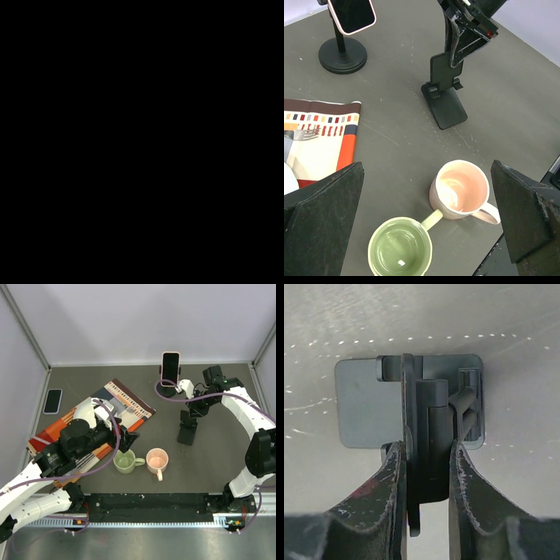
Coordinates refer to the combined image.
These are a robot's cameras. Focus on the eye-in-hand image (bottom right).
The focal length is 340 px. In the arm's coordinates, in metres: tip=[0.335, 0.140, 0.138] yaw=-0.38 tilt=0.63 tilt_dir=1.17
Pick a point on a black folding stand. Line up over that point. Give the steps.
Black folding stand: at (360, 400)
Going straight down, the gripper lands at: (432, 452)
Error right in the image: about -0.058 m
Error up in the image: about -0.005 m, after correcting for the viewing angle (in raw pixels, the point is above the landing spot)
Image right, in the arm's axes = (cos(yaw), sin(yaw)) = (cos(-0.38), sin(-0.38)) = (0.929, -0.371)
Image up, in the arm's axes = (-sin(yaw), cos(yaw)) = (0.371, 0.929)
Move = error right * image right + error up * image up = -0.058 * (0.929, -0.371) + (-0.005) * (0.371, 0.929) = (-0.056, 0.017) m
Target = tip + move = (0.335, 0.140) + (-0.056, 0.017) = (0.279, 0.157) m
Distance to move = sqrt((-0.056)^2 + 0.017^2) = 0.059 m
Already lined up (within 0.02 m)? 0.059 >= 0.02, so no
